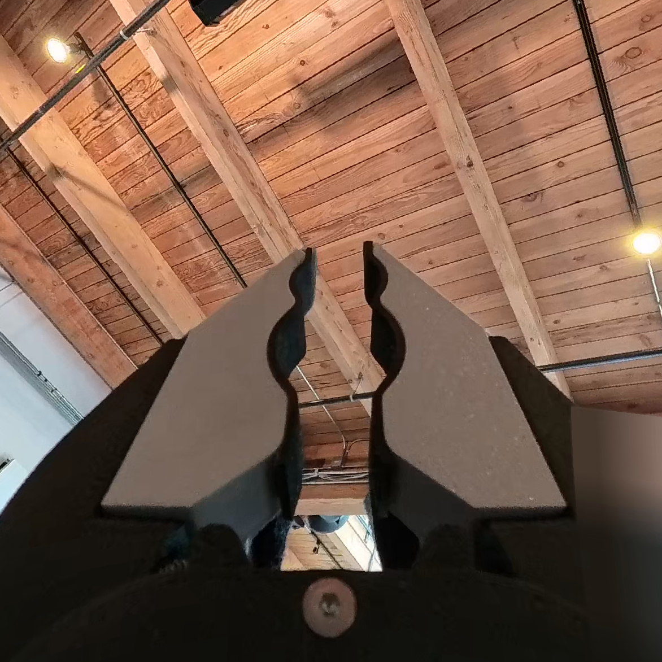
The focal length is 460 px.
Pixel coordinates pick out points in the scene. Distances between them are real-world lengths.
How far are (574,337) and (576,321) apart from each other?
0.118m

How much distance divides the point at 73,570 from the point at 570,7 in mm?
2446

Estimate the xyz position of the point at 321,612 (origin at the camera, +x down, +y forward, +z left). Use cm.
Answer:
(3.1, 5.5, 0.1)

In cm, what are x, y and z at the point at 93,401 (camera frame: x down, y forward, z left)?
(62.9, 460.9, 229.4)

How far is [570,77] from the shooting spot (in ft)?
6.282

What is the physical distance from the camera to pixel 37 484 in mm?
71

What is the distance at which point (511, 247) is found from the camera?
93.56 inches

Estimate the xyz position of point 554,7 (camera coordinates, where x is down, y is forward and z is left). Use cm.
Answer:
(-139.3, 177.9, -96.3)

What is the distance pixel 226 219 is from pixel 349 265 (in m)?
0.923

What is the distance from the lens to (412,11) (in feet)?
5.802

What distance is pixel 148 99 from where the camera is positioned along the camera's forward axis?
8.998 ft

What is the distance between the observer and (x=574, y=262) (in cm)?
245.4

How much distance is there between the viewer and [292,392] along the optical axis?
0.084 m

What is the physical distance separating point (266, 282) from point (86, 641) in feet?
0.251

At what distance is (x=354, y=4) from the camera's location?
2.032 m

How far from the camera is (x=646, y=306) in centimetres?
247.2
